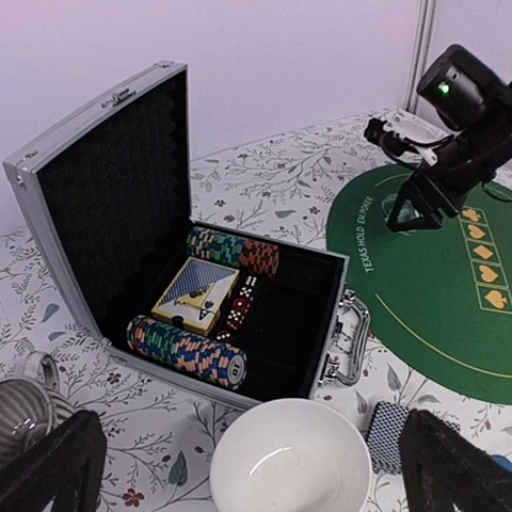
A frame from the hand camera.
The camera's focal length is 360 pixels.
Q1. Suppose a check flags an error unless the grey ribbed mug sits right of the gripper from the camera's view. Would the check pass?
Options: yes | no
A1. no

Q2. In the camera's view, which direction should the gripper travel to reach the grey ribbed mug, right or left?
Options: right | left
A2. left

